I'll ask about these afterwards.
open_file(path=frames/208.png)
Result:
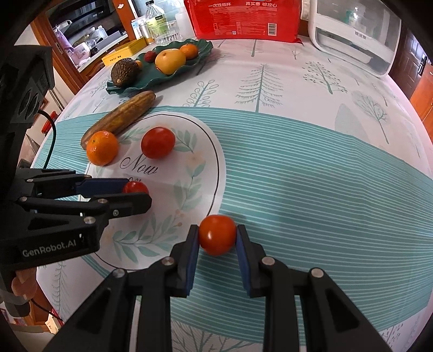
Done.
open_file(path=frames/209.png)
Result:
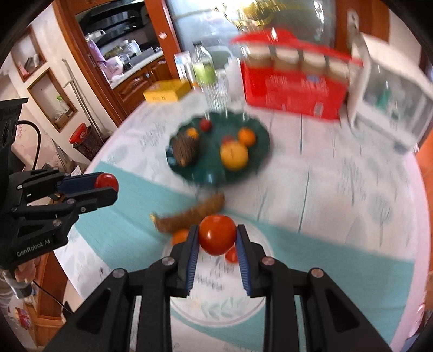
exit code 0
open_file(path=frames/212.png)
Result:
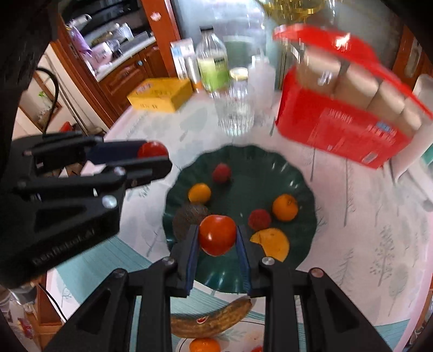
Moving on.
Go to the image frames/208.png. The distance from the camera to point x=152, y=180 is 16.1 centimetres.
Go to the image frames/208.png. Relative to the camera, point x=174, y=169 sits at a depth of 16.2 centimetres.
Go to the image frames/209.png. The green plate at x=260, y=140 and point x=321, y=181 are 16.3 centimetres apart.
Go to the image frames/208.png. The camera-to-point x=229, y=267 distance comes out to 11.9 centimetres.
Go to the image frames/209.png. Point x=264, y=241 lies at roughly 26.5 centimetres from the camera.
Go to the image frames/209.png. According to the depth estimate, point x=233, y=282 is 23.8 centimetres from the camera.
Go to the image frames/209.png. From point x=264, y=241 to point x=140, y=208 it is 26.7 centimetres.
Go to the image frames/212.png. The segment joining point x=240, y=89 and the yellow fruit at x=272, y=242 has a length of 33.9 centimetres.
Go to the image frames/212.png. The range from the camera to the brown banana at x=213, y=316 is 17.9 centimetres.
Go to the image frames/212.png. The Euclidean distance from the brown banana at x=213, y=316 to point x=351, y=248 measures 25.5 centimetres.
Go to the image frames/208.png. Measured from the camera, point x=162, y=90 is 23.0 centimetres away.
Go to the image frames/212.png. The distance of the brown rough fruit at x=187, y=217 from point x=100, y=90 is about 116.3 centimetres.
